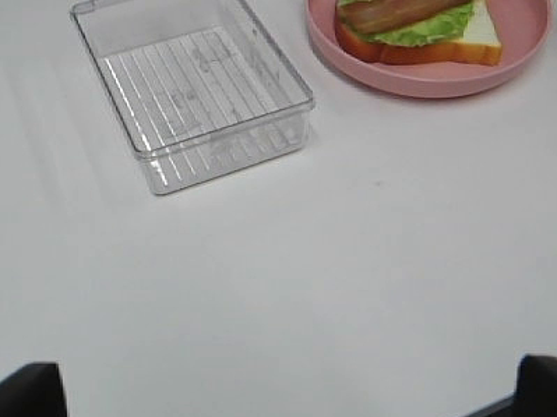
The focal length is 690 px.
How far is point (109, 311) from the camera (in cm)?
43.4
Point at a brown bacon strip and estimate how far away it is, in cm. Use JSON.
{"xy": [412, 4], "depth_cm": 58.4}
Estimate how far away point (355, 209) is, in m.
0.486
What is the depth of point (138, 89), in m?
0.567
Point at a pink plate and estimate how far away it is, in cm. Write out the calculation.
Pixel: (518, 2)
Edge pixels: (307, 17), (549, 17)
Size in the image = 549 - 307 = 242 px
Real size ~ 20.2 cm
Distance = focal length * real size / size in the image = 690 * 20.2 / 242 = 57.6 cm
